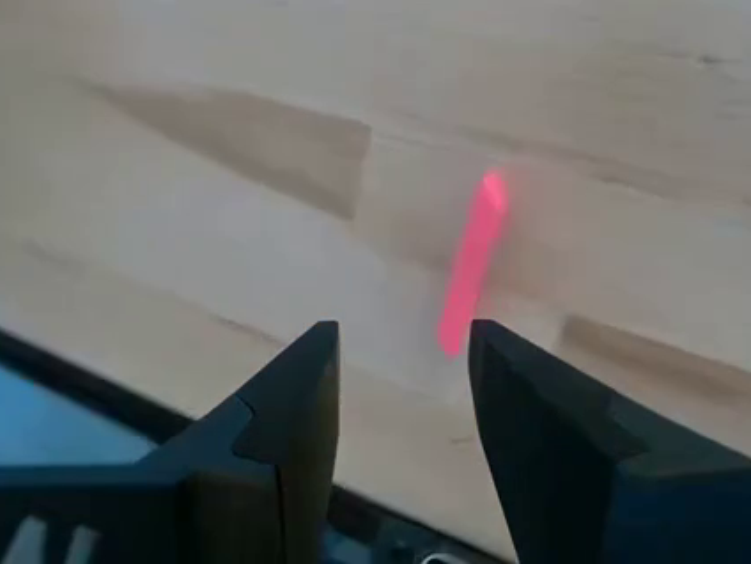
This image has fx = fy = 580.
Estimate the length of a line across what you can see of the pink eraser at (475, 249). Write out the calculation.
Real span ~ 6.0 cm
Opposite edges: (444, 352), (500, 172)
Span in pixels = sqrt((500 - 444)**2 + (352 - 172)**2) = 189 px
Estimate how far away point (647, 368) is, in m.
0.162
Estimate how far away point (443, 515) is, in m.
0.203
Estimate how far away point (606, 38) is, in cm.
14.3
